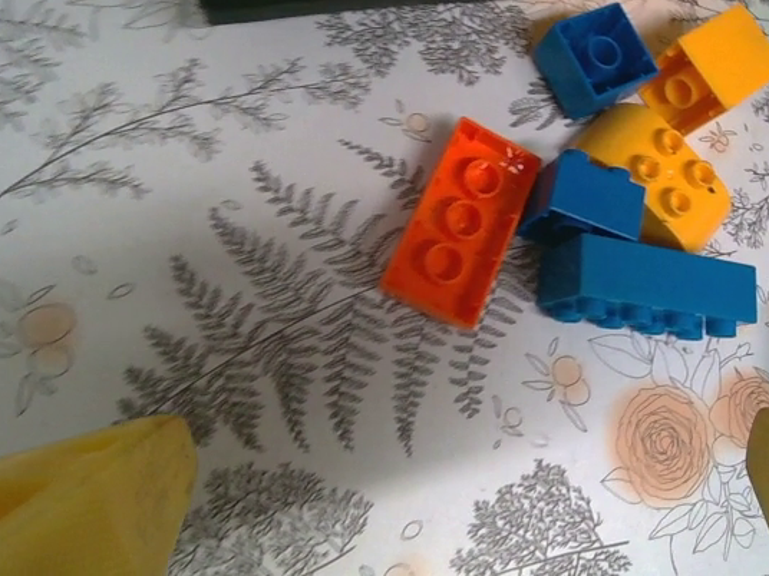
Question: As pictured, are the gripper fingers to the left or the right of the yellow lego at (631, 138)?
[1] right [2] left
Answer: 2

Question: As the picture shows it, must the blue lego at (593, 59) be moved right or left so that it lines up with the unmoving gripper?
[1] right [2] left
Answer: 2

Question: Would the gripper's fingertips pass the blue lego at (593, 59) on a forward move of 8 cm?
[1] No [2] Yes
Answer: 1

